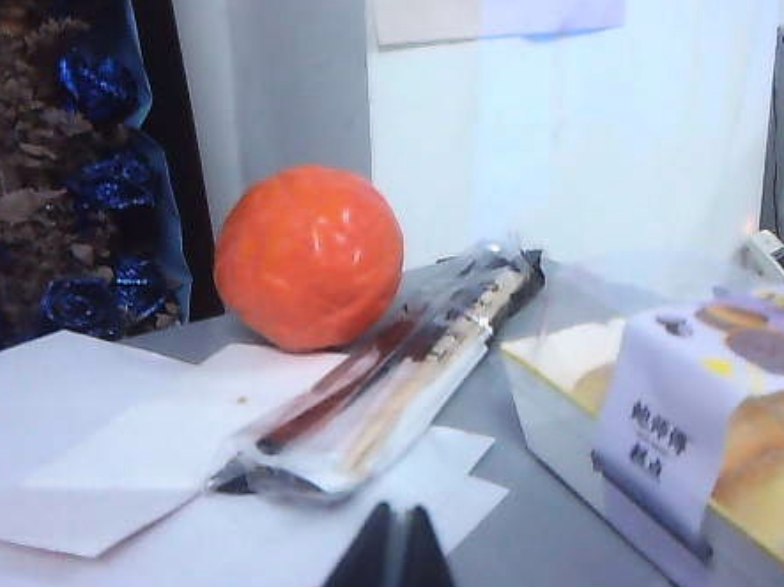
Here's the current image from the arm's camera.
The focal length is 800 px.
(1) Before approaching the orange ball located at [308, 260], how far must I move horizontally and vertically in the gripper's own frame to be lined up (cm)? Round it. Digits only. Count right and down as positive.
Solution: (-6, 9)
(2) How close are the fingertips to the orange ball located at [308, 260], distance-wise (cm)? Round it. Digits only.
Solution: 22
